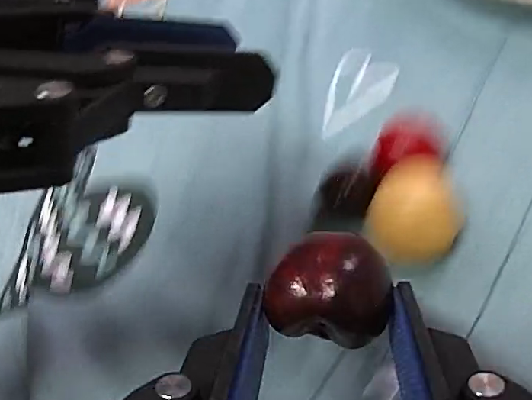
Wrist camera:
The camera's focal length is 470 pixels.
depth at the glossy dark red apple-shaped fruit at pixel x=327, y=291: 10.6 cm
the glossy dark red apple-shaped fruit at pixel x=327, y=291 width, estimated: 3.0 cm
